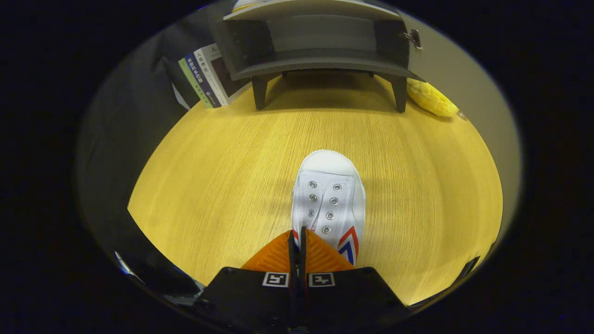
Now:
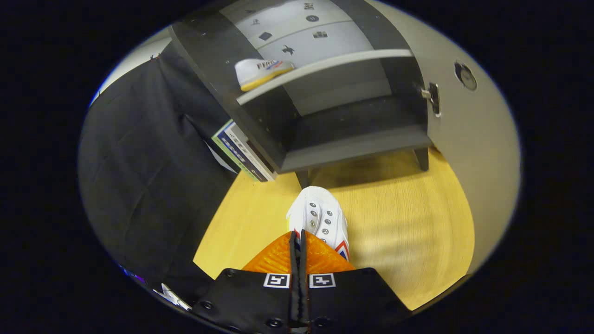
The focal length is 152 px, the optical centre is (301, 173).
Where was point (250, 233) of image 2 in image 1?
[186, 159]
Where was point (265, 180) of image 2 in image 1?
[219, 105]
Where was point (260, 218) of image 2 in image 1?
[201, 141]
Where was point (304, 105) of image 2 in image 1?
[281, 42]
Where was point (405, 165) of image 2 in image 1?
[378, 100]
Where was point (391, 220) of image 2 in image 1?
[362, 143]
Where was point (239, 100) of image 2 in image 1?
[225, 17]
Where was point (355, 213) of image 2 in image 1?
[315, 131]
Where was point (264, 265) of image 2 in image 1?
on the gripper
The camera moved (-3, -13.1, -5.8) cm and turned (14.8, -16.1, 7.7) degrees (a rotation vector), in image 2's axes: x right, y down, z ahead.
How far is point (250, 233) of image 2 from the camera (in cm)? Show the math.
Match in image 1: (186, 159)
Lens distortion: too large to triangulate
Depth ≈ 40.4 cm
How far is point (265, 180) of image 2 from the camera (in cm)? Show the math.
Match in image 1: (219, 105)
Lens distortion: too large to triangulate
Depth ≈ 54.8 cm
